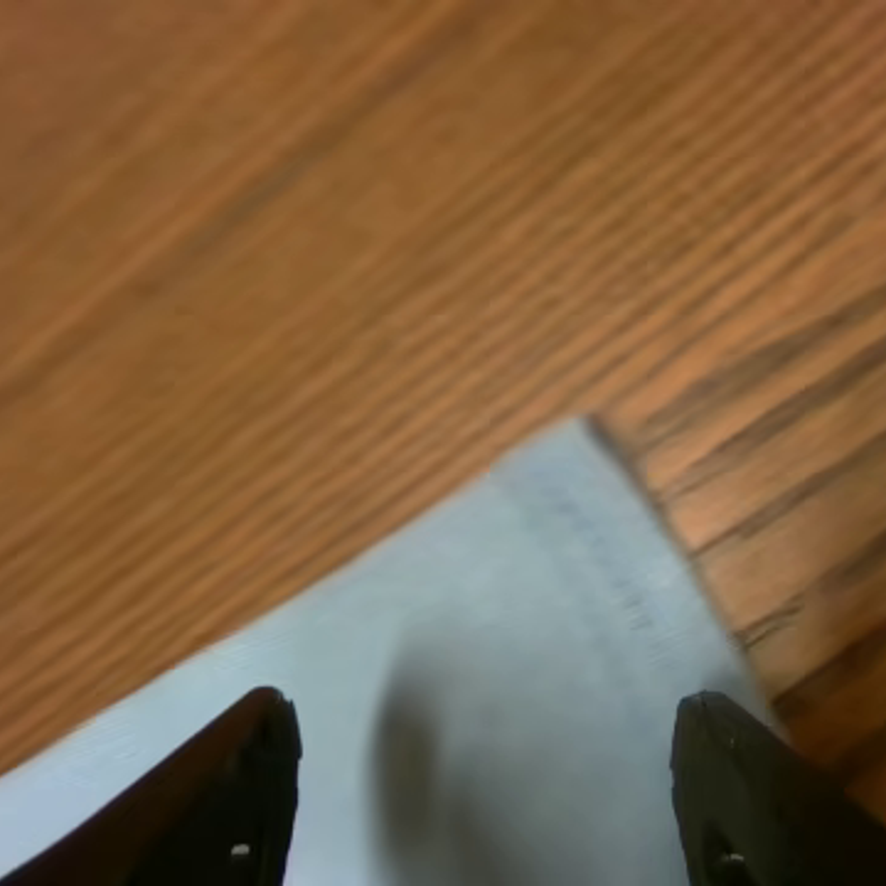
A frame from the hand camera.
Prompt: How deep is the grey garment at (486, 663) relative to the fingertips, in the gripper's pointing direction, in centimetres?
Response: 2.1 centimetres.

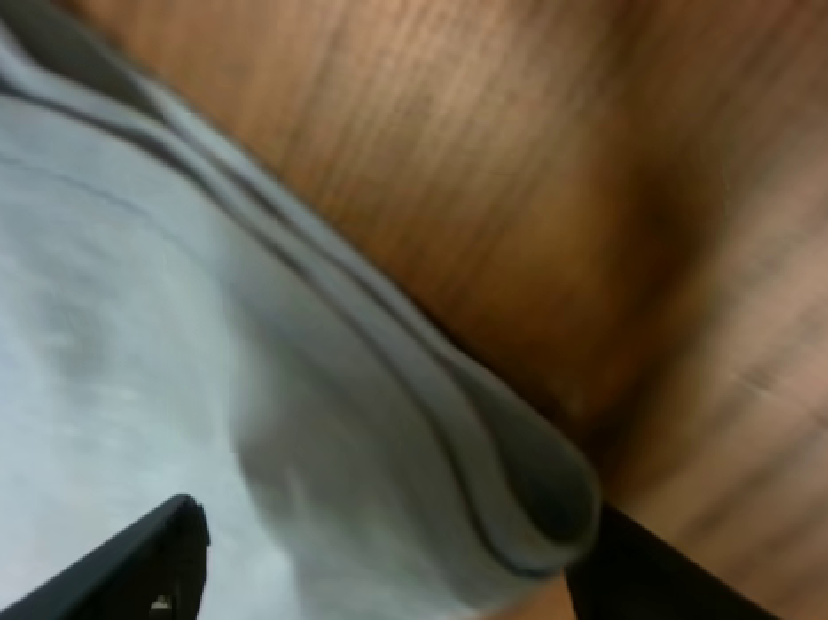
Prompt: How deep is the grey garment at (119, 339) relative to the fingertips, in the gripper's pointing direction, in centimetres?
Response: 2.3 centimetres.

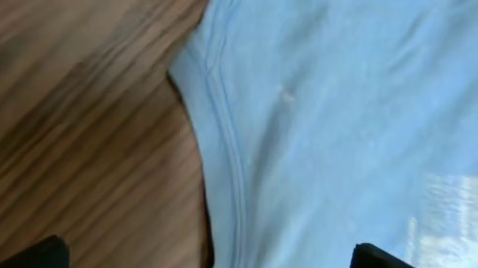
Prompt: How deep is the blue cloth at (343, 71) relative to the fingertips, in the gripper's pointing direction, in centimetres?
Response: 10.2 centimetres.

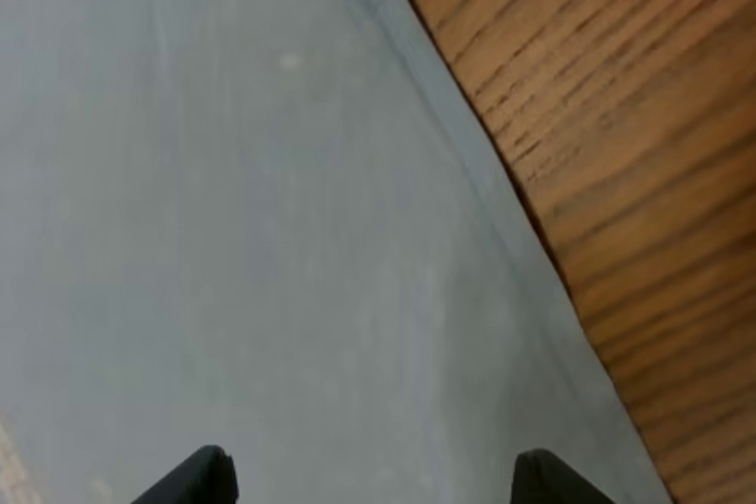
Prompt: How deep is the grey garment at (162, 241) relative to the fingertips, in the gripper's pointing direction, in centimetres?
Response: 11.8 centimetres.

